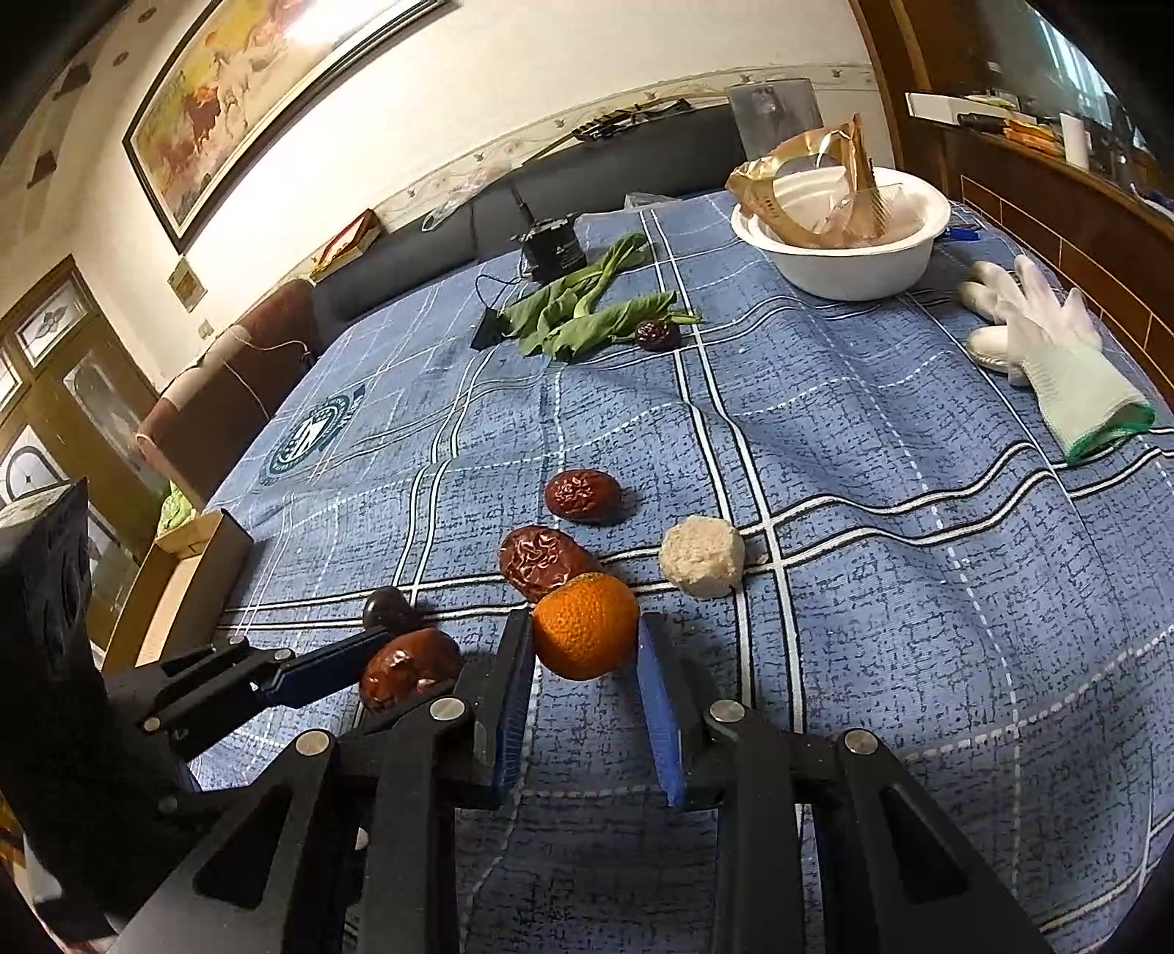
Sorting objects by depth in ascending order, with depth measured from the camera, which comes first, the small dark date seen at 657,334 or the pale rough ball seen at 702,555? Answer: the pale rough ball
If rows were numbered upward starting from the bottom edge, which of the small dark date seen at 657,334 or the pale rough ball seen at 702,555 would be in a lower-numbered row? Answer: the pale rough ball
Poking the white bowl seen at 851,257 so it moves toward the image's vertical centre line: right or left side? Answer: right
